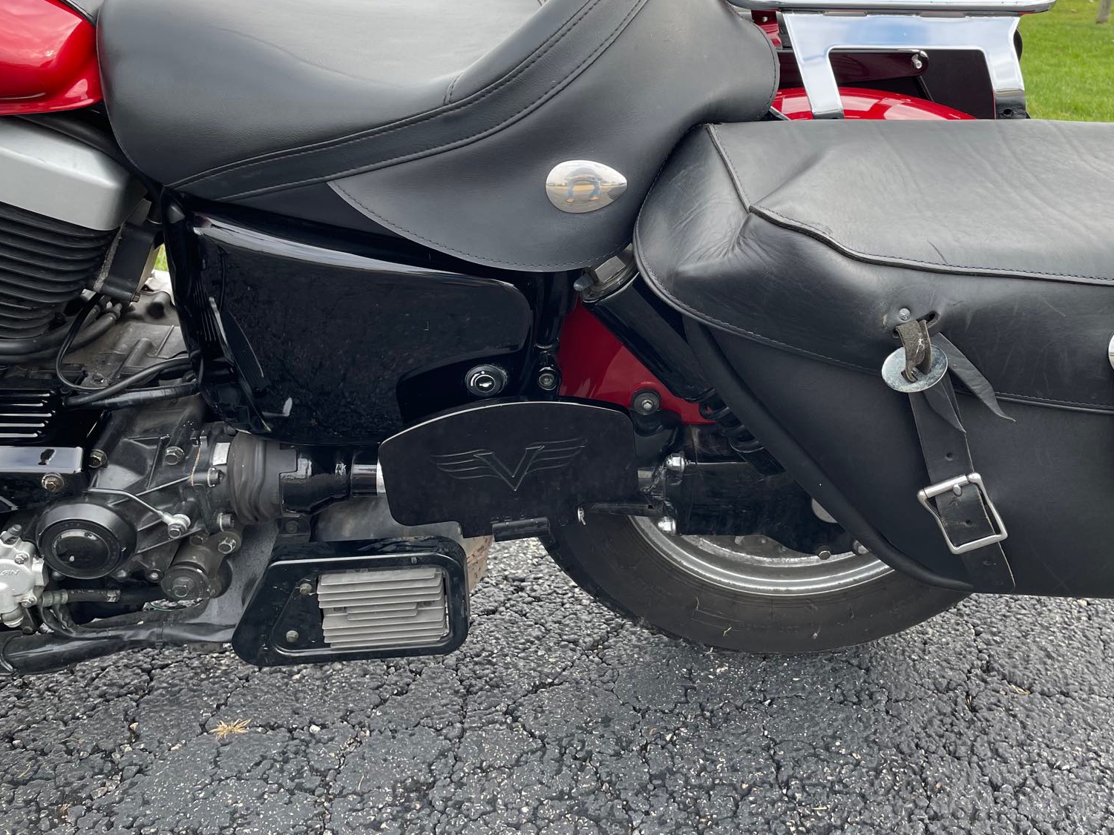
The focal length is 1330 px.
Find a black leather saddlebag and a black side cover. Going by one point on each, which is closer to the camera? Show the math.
Black leather saddlebag: pixel (990, 348), depth ≈ 92.7 cm
Black side cover: pixel (508, 465), depth ≈ 111.5 cm
Comparison: 92.7 < 111.5
Closer: black leather saddlebag
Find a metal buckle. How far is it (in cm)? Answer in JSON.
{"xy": [957, 491], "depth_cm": 95.6}
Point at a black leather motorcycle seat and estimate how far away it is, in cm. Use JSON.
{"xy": [440, 87], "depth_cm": 100.9}
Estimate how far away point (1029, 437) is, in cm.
95.9
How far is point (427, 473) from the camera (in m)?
1.107
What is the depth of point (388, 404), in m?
1.112
